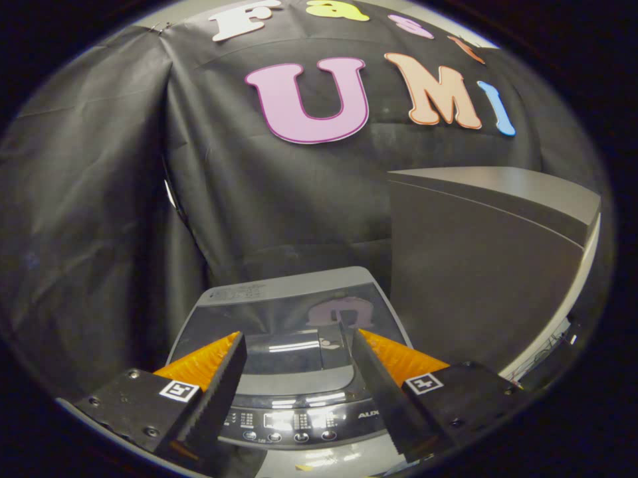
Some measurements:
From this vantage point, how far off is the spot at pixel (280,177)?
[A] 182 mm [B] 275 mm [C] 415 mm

C

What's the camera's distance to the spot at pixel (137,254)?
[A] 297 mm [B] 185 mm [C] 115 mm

A

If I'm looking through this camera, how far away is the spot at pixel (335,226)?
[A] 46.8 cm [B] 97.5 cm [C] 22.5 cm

A

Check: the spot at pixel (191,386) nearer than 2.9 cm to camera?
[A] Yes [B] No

B

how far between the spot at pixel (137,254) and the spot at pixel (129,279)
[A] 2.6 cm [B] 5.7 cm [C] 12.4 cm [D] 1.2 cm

B

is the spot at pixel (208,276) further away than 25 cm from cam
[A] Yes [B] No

A

